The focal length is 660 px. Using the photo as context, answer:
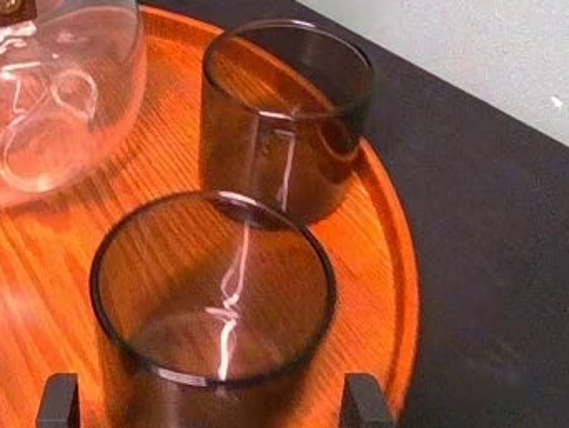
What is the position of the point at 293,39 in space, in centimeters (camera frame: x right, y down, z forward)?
(0.3, -7.3, 27.5)

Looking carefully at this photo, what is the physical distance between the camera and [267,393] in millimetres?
158

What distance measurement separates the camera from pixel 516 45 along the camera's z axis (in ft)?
1.149

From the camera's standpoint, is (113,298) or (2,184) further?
(2,184)

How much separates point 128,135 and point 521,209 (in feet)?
0.592

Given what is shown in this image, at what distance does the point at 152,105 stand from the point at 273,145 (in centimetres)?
10.4

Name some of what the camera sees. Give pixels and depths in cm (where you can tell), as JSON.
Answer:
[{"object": "tray", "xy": [393, 288], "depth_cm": 25.5}, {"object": "glass", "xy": [217, 323]}]

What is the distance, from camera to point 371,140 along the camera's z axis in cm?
32.9

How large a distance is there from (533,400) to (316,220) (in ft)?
0.332

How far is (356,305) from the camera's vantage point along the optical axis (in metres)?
0.249

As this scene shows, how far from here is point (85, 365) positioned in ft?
0.708

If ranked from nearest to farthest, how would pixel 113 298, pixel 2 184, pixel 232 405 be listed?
pixel 232 405 < pixel 113 298 < pixel 2 184

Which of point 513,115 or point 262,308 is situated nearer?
point 262,308

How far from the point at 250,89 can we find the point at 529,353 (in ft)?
0.491

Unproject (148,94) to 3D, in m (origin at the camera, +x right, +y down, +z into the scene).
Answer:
(-0.069, -0.061, 0.328)

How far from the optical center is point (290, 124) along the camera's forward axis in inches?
9.21

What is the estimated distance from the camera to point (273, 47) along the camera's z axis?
0.907ft

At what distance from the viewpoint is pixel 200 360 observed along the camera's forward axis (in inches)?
8.79
